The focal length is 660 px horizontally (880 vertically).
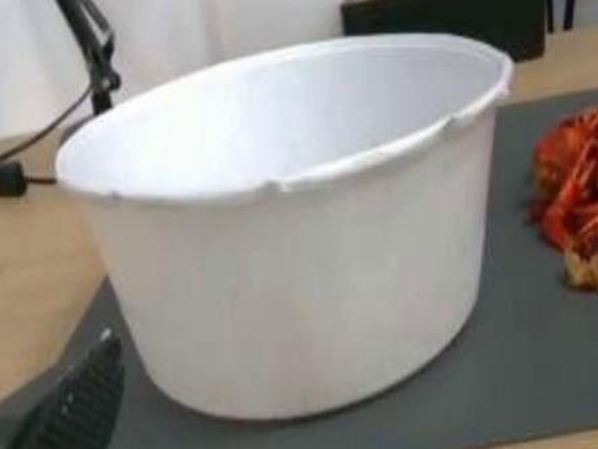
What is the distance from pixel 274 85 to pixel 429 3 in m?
0.358

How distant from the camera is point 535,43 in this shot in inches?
29.90

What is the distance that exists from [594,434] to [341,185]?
5.28 inches

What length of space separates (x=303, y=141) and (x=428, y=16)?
0.360 meters

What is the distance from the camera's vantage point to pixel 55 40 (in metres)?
0.903

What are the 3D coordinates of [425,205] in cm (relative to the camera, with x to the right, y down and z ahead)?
(5.8, -0.6, 29.5)

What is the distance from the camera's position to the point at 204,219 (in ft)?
0.918

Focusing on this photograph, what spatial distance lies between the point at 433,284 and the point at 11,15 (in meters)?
0.766

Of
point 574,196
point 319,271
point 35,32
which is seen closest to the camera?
point 319,271

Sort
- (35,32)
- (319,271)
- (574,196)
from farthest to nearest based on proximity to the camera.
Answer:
(35,32)
(574,196)
(319,271)

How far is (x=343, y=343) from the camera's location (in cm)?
30.3

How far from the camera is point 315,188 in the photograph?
0.268m

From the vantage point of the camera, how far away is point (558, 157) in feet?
1.366

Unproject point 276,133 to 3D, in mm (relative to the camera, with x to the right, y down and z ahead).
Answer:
(-15, -49, 478)

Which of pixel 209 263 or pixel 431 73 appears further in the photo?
pixel 431 73

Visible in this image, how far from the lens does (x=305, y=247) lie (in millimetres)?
282

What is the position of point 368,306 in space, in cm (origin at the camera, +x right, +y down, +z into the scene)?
(3.3, 2.8, 30.0)

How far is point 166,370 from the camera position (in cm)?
33.6

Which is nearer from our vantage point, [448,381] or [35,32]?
[448,381]

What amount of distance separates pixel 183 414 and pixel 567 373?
19.2cm

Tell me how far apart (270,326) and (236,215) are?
4.5 centimetres

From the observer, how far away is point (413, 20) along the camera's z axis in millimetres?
773

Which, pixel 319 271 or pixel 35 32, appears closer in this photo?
pixel 319 271
